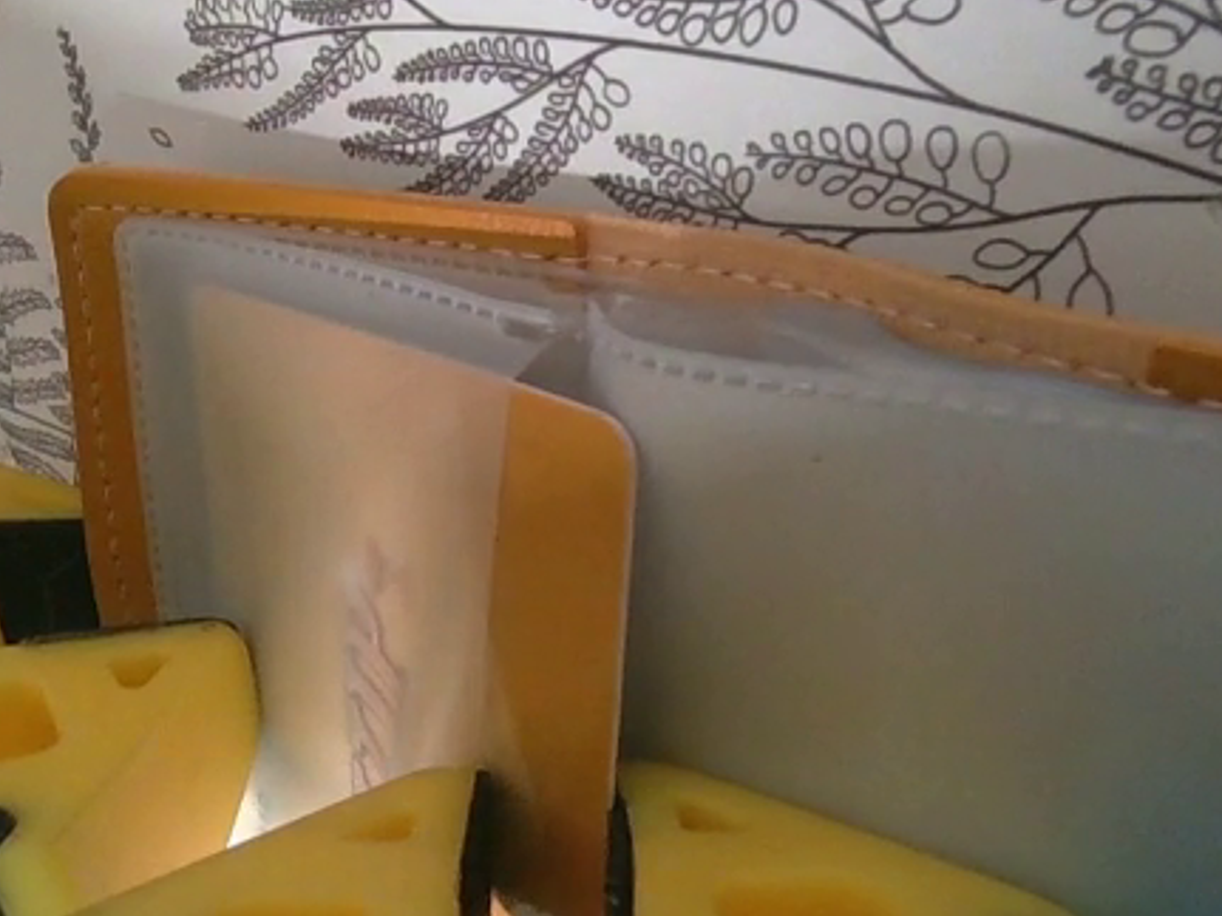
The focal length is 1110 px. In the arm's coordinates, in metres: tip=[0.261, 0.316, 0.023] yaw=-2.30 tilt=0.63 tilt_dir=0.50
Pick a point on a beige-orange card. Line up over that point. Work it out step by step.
Beige-orange card: pixel (565, 537)
Where the gripper would land: (544, 815)
Error right in the picture ≈ 0.006 m
Error up in the picture ≈ 0.028 m
Picture right, in the arm's axes = (cos(yaw), sin(yaw)) = (cos(-2.30), sin(-2.30)) = (-0.666, -0.746)
Picture up, in the arm's axes = (-sin(yaw), cos(yaw)) = (0.746, -0.666)
Move = error right × picture right + error up × picture up = 0.006 × (-0.666, -0.746) + 0.028 × (0.746, -0.666) = (0.017, -0.023) m
Goal = tip + move = (0.261, 0.316) + (0.017, -0.023) = (0.278, 0.293) m
Length of the move = √(0.017² + (-0.023)²) = 0.029 m
Lined up already (within 0.02 m)? 0.029 ≥ 0.02, so no
